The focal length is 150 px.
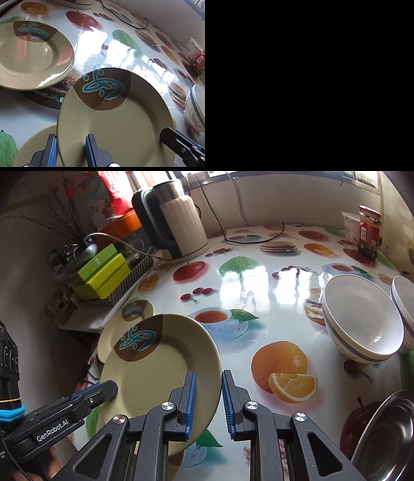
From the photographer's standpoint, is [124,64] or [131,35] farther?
[131,35]

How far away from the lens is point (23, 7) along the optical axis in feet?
0.94

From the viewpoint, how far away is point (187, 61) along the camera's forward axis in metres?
0.58

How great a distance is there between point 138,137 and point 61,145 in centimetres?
9.0

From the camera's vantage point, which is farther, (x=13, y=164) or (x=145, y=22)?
(x=145, y=22)

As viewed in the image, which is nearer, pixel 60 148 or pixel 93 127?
pixel 60 148

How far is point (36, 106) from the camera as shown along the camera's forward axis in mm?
167

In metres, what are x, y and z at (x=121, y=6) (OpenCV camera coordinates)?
(0.100, -0.343, 0.609)

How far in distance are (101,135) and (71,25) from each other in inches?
10.14

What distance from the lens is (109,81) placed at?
0.545 feet

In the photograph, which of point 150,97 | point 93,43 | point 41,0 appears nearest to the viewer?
point 150,97

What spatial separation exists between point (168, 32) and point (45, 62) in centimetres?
66.9

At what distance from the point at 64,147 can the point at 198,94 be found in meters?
0.33

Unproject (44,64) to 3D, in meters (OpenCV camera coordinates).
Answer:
(-0.081, -0.028, 0.201)

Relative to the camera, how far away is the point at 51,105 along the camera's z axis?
0.582 ft

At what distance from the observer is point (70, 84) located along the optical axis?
21.1cm

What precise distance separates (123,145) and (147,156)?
0.04 m

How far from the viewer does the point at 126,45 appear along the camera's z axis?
36.2cm

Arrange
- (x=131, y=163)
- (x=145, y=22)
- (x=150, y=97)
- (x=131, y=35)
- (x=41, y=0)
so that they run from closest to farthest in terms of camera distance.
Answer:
(x=131, y=163) < (x=150, y=97) < (x=41, y=0) < (x=131, y=35) < (x=145, y=22)

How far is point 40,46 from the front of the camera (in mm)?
219

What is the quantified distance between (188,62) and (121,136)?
22.90 inches

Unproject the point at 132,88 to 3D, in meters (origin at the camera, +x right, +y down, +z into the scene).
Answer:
(0.037, 0.006, 0.180)

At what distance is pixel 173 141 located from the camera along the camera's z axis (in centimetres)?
14.7
